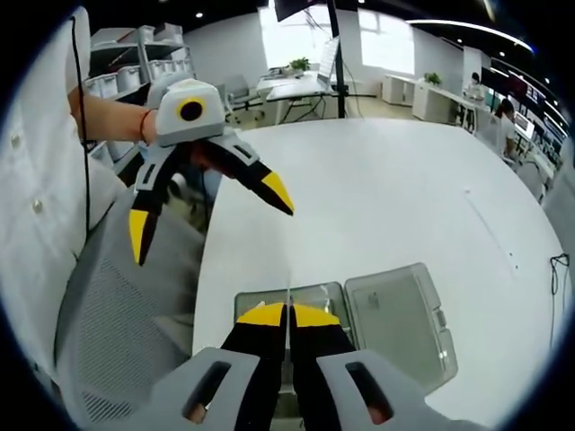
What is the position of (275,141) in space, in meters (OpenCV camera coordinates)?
(-0.039, -0.242, 0.549)

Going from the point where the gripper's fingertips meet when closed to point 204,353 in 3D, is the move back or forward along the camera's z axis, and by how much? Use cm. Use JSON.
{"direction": "back", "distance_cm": 7.3}

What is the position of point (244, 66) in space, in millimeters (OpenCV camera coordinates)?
(-896, -3186, 2932)

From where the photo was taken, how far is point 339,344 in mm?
64

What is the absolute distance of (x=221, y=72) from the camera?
277.4cm

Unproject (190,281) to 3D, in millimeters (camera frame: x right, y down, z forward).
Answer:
(-158, 99, 267)

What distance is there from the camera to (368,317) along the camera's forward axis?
6.74 inches

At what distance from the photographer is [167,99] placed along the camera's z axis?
0.123m

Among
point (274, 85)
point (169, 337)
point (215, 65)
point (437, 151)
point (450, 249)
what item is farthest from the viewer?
point (215, 65)

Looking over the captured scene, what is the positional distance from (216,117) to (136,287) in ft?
0.779

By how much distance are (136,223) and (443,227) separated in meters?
0.436

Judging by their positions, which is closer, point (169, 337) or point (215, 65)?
point (169, 337)

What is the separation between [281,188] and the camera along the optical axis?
7.73 inches

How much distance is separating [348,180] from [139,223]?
0.361 m

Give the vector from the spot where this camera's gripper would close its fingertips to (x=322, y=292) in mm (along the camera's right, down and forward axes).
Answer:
(33, 15, 65)

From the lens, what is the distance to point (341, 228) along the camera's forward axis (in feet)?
0.965

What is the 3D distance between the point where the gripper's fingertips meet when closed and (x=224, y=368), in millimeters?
81

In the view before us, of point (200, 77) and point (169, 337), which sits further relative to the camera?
point (200, 77)

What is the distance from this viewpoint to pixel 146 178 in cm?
14.6

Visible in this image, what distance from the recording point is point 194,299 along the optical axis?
26.1 cm

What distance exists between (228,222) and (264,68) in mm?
4344

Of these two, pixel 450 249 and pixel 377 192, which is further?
pixel 377 192

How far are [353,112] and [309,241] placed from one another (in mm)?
3367

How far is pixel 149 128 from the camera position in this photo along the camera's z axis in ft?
0.597

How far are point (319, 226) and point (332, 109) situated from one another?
7.620ft

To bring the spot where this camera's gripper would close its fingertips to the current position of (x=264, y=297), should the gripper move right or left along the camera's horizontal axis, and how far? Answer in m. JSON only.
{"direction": "left", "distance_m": 0.029}

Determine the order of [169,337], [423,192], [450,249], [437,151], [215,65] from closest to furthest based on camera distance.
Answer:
[169,337]
[450,249]
[423,192]
[437,151]
[215,65]
